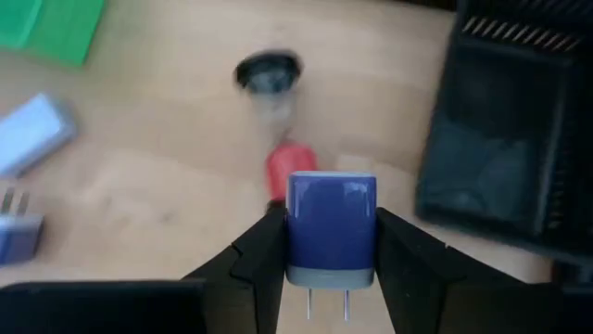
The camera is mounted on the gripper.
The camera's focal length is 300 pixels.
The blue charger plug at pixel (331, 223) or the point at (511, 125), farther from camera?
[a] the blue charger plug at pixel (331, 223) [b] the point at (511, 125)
[b]

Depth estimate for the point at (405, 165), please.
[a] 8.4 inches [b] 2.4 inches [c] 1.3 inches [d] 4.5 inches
[a]

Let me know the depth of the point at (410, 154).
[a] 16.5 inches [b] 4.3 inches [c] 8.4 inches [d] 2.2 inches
[c]

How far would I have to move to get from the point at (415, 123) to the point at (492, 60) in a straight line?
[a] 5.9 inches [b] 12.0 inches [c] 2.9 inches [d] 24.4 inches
[c]

